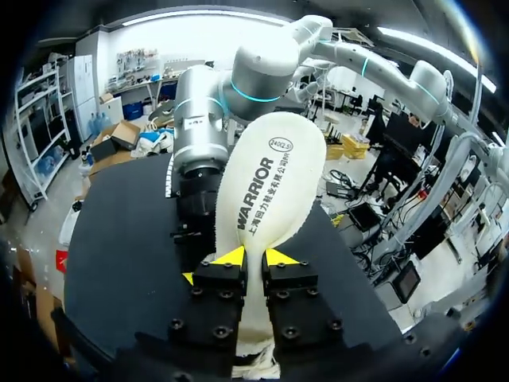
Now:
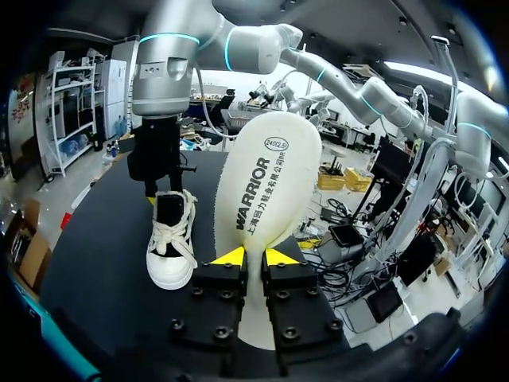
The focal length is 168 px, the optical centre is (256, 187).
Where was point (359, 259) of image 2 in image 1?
[377, 239]
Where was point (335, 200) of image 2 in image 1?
[336, 171]
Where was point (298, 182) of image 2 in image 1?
moved
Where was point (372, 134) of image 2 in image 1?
[360, 97]
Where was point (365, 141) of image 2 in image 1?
[353, 103]
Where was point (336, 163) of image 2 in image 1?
[335, 132]
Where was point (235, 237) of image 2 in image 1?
moved
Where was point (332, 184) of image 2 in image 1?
[332, 153]
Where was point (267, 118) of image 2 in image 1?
moved
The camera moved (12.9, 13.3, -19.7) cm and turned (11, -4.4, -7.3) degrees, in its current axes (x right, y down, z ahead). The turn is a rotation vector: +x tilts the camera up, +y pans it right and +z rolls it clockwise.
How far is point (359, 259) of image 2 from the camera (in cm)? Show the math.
In image 1: (377, 239)
Lens distortion: too large to triangulate
Depth by eye: about 101.9 cm
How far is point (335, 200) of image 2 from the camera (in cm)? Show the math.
In image 1: (336, 171)
Lens distortion: too large to triangulate
Depth by eye: about 210.2 cm
